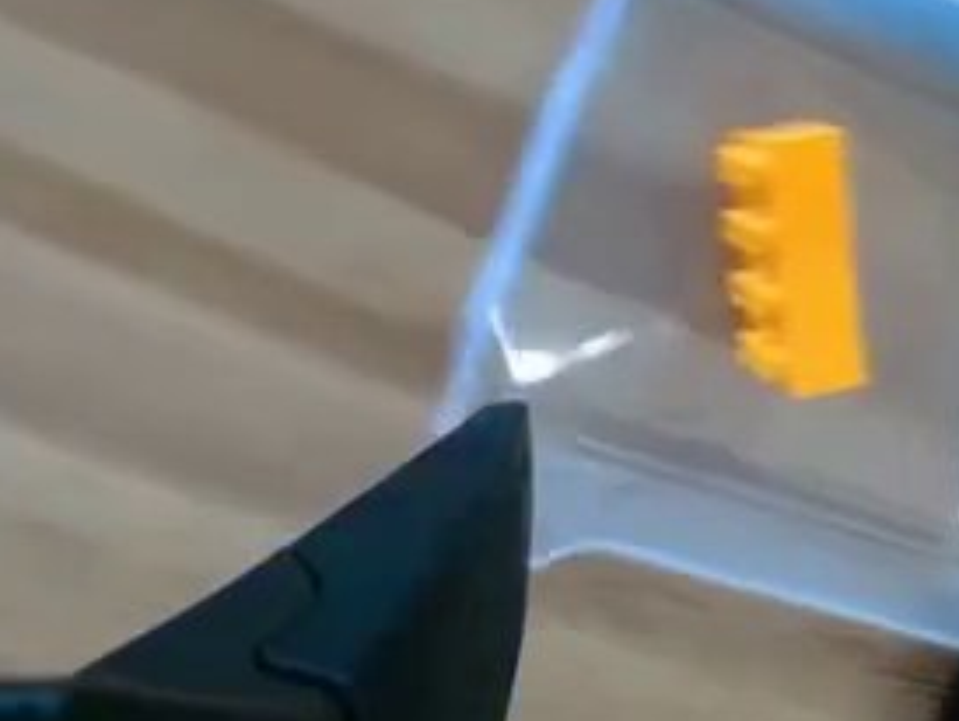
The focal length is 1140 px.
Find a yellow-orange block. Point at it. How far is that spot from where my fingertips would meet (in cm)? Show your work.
Where the fingertips would meet: pixel (764, 452), depth ≈ 10.9 cm
Yellow-orange block: pixel (785, 169), depth ≈ 26.9 cm
Ahead = object depth - fingertip depth = 26.9 - 10.9 = 16.0 cm
Right of the fingertips ≈ 2.0 cm
Down from the fingertips ≈ -3.9 cm
Straight-line distance = √(ahead² + right² + down²) = √(16.0² + 2.0² + (-3.9)²) = 16.6 cm
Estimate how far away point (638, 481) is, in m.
0.311
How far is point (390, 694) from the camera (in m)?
0.067
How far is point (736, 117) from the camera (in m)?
0.299
